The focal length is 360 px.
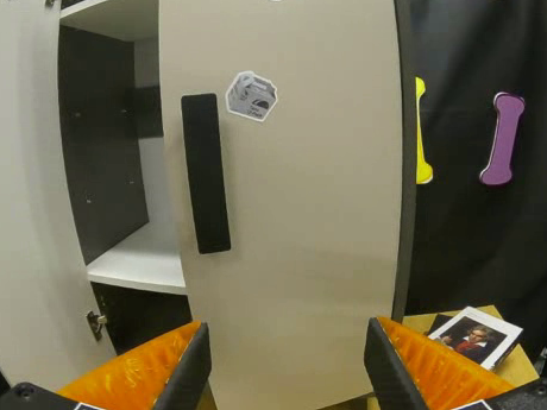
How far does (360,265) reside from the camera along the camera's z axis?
0.397 metres

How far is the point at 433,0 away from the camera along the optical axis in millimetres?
756

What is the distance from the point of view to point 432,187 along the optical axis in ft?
3.004

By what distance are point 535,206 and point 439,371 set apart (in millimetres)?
1079

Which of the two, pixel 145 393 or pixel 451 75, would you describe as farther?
pixel 451 75

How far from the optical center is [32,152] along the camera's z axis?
1.468 feet

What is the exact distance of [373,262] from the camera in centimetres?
40.2

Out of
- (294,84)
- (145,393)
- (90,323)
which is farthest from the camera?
(90,323)

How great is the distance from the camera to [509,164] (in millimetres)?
860

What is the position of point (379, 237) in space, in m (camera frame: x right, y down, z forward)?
(0.121, 0.042, 0.398)

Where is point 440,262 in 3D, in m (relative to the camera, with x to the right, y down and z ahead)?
(0.494, 0.193, 0.973)

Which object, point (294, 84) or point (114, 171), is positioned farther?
point (114, 171)

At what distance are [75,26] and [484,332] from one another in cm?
99.8

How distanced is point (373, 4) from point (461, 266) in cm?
91.7

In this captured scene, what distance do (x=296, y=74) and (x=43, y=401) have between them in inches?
13.42

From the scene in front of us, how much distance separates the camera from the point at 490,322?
0.612 meters

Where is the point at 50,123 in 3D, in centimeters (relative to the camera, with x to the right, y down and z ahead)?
(-33.7, -13.9, 44.8)

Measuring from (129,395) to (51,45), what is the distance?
56.5 cm

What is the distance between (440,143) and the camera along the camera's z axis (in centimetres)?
87.7

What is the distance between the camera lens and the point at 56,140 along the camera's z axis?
461 mm

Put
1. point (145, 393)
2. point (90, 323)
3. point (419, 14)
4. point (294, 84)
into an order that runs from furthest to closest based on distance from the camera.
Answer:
point (419, 14) > point (90, 323) > point (294, 84) > point (145, 393)

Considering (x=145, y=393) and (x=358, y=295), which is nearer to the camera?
(x=145, y=393)
